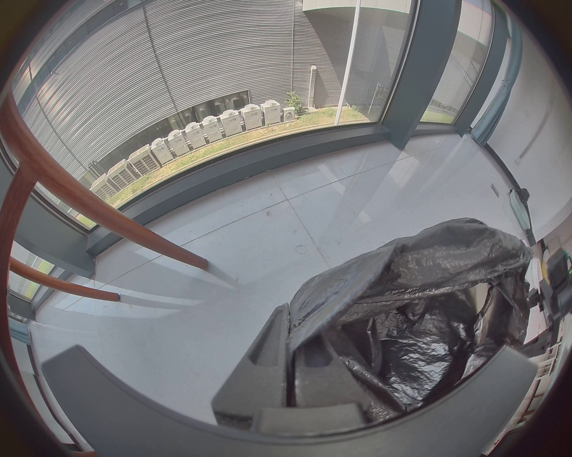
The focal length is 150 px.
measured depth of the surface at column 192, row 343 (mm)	280
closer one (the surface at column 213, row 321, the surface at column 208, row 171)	surface at column 213, row 321
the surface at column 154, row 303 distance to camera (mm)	314
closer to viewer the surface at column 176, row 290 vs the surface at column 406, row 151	surface at column 176, row 290
